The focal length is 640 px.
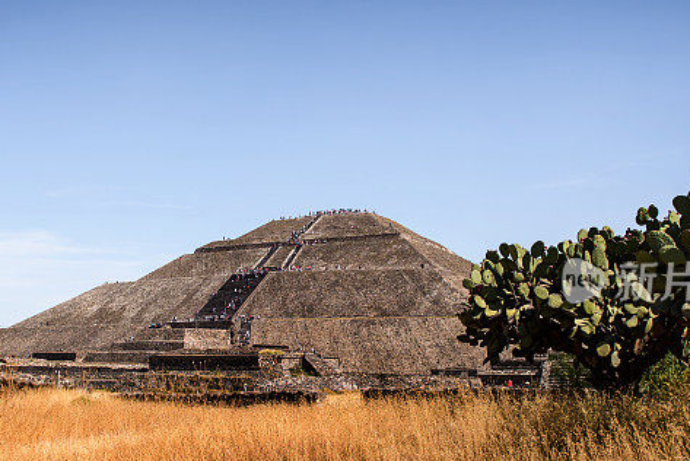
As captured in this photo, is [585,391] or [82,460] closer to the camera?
[82,460]

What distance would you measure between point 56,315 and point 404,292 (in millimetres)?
26817

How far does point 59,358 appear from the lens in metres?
33.5

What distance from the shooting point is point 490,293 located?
41.2ft

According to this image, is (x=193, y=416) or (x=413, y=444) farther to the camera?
(x=193, y=416)

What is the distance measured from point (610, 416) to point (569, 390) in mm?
3742

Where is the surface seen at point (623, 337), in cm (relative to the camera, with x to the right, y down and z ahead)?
(473, 186, 1122)

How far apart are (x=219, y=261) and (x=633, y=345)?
46289 mm

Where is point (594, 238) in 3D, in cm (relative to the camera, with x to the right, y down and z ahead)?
(451, 18, 1208)

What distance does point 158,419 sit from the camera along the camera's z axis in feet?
35.7

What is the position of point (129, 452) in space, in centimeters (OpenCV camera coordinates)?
(-265, 274, 756)

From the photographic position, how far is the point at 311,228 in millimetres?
59426

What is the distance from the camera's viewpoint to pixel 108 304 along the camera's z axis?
4783 cm

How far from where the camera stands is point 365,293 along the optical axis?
41.2 meters

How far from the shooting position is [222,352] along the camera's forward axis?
55.0 feet

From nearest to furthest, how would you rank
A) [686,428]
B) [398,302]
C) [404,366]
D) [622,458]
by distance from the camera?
[622,458] < [686,428] < [404,366] < [398,302]

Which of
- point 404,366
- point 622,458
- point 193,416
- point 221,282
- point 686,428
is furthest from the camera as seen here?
point 221,282

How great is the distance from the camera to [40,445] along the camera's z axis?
8217 millimetres

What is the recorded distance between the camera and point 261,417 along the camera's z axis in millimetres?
10039

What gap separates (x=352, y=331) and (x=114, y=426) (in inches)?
968

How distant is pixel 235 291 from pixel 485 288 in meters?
34.4

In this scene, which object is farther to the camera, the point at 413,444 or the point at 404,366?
the point at 404,366

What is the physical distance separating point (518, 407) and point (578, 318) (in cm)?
206
